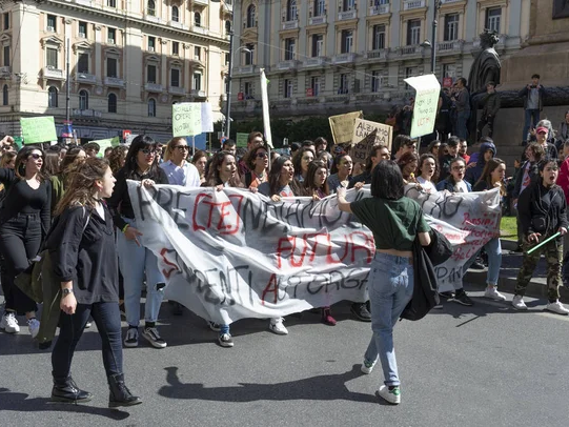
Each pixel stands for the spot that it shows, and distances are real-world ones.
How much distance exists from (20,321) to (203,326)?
184 cm

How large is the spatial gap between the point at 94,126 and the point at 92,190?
2558 inches

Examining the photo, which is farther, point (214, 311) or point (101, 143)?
point (101, 143)

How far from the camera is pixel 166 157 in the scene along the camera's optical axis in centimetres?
648

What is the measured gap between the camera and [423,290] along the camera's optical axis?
443cm

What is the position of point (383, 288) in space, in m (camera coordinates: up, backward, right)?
(-0.51, -4.37, 0.68)

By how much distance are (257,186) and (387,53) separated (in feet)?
166

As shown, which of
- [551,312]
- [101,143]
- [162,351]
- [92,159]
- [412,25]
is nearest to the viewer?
[92,159]

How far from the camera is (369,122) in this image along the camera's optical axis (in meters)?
10.3

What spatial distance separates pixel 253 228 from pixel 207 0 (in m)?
73.1

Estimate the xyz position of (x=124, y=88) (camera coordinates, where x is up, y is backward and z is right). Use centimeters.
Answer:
(1345, -6849, -1725)

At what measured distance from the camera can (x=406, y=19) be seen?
177 ft

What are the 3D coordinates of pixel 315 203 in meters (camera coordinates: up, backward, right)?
(0.10, -6.42, 0.31)

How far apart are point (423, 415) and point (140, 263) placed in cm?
277

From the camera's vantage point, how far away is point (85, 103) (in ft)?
216

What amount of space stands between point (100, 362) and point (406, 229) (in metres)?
2.62

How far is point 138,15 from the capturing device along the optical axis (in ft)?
223

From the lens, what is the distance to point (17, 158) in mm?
5624

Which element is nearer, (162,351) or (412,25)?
(162,351)

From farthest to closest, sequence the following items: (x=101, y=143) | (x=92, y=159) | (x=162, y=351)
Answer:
(x=101, y=143) > (x=162, y=351) > (x=92, y=159)

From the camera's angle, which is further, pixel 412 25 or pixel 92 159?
pixel 412 25

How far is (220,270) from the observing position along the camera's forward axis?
18.8 feet

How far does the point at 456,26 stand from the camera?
51537 millimetres
